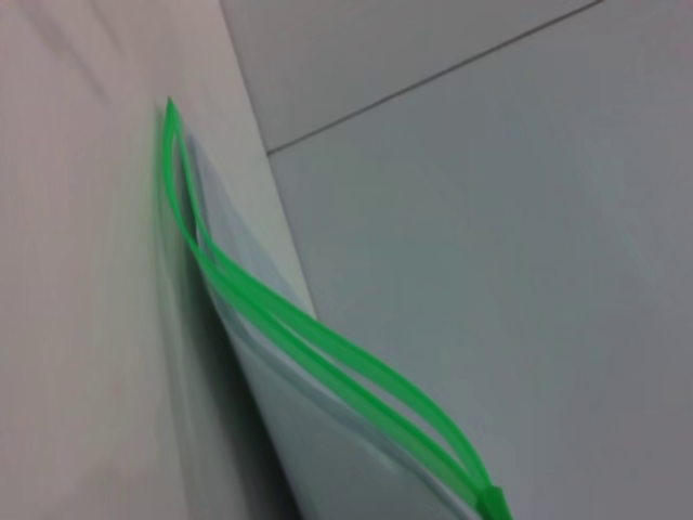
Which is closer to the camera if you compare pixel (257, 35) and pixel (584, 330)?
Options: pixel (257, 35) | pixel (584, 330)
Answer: pixel (584, 330)
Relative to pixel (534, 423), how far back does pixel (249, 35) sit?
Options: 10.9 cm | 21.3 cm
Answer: 10.9 cm
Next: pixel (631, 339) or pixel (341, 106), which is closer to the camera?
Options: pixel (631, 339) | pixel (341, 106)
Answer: pixel (631, 339)
